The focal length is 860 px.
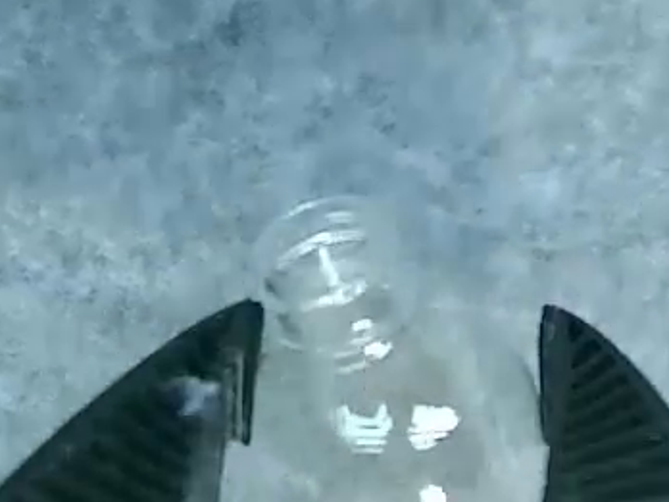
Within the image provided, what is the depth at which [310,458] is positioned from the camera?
0.490ft

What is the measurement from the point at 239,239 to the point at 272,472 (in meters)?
0.043

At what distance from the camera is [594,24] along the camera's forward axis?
0.374 feet

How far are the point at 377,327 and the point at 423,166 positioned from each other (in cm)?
2.6

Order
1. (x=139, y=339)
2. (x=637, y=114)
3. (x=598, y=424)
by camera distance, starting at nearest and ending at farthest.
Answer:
(x=598, y=424)
(x=637, y=114)
(x=139, y=339)

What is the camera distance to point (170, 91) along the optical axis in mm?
124

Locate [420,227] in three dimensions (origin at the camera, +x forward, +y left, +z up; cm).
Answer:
(13.2, -1.3, 0.4)

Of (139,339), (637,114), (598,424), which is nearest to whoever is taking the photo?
(598,424)

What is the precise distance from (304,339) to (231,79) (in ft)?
0.138

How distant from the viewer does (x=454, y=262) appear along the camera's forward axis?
0.443ft

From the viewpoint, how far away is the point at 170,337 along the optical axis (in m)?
0.148

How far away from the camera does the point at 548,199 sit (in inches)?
5.05

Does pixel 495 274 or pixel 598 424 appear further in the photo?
pixel 495 274

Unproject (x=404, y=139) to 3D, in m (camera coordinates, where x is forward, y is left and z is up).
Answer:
(0.125, -0.010, 0.016)

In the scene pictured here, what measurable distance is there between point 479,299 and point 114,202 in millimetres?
59

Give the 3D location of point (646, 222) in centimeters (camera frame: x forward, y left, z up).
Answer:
(12.9, -4.7, 0.4)

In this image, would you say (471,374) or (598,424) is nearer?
(598,424)

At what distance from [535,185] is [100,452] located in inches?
2.76

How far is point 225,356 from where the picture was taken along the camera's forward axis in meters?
0.112

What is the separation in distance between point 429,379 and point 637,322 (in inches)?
1.35

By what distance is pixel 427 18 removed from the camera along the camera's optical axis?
115 mm

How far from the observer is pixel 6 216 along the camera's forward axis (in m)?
0.137

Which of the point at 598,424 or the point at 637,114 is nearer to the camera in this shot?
the point at 598,424
